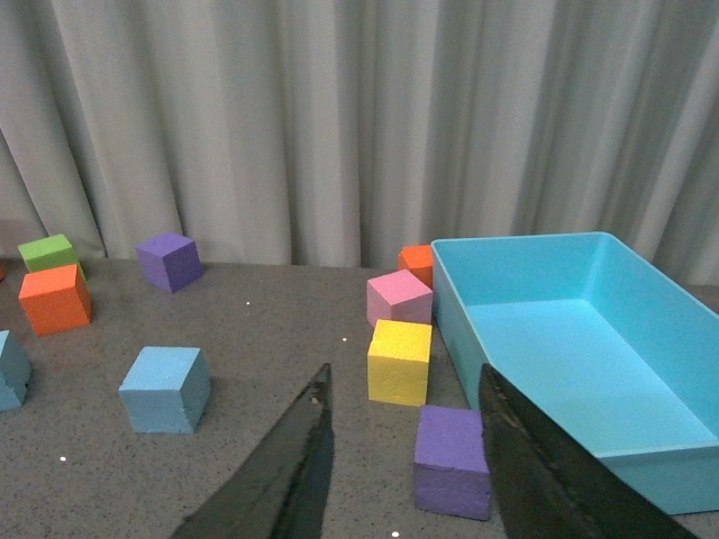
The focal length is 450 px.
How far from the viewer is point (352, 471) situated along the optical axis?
0.40 m

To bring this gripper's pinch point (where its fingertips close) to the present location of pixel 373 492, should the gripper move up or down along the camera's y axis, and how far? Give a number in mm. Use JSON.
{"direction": "down", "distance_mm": 163}

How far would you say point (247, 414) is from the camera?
453 millimetres

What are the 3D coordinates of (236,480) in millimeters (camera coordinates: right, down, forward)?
(-18, 30, 65)

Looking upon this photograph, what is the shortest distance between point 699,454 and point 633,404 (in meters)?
0.16

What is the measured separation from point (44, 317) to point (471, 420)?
20.79 inches

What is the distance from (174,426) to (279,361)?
0.14 metres

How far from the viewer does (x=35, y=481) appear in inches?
15.36

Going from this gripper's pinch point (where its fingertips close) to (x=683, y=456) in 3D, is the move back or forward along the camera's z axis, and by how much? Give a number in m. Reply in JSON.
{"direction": "forward", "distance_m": 0.203}

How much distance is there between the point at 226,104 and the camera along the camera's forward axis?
0.59 meters

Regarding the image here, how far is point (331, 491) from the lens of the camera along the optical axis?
0.38 metres

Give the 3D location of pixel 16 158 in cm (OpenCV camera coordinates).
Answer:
(-49.5, -16.8, 63.8)

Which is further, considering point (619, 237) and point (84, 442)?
point (619, 237)

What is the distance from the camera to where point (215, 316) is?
603mm

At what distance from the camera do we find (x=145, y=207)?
2.214ft

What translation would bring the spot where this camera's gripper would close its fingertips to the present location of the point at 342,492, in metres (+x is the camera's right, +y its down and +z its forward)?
(-0.023, 0.163, 0.279)

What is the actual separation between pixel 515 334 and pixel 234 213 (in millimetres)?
440

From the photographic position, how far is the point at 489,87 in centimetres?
62.5

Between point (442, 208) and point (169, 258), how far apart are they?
16.54 inches

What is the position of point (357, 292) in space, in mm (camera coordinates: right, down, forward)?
(-3, 25, 650)

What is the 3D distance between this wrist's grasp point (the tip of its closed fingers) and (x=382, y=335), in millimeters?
364

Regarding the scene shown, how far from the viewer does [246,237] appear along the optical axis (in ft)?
2.31

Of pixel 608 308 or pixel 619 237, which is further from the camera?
pixel 619 237

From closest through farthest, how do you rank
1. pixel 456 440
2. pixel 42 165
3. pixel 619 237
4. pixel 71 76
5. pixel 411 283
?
pixel 456 440 < pixel 411 283 < pixel 71 76 < pixel 42 165 < pixel 619 237

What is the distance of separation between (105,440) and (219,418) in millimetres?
107

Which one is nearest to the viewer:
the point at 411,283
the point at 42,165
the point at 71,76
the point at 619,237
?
the point at 411,283

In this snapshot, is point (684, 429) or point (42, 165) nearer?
point (684, 429)
